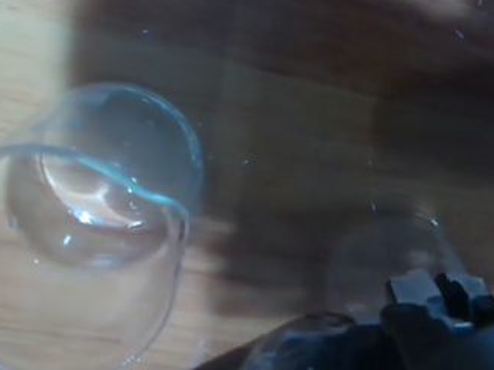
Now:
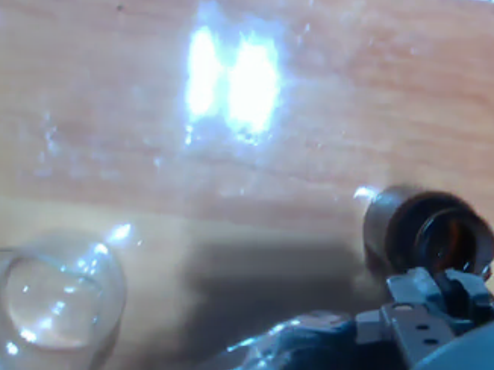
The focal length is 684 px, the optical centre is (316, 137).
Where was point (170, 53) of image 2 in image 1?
out of view
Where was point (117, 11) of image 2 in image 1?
out of view
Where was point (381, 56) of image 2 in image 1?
out of view
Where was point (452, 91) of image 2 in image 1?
out of view
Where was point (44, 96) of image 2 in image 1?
out of view
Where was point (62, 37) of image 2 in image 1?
out of view
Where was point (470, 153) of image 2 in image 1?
out of view
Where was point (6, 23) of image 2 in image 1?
out of view
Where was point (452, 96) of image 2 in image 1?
out of view
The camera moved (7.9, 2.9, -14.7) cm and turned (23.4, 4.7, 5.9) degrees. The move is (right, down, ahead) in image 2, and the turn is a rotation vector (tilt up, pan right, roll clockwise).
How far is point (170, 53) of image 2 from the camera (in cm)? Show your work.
Same point in image 1: out of view, so can't triangulate
Depth ≈ 38.9 cm
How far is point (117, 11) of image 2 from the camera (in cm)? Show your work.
Same point in image 1: out of view, so can't triangulate
Depth ≈ 38.7 cm
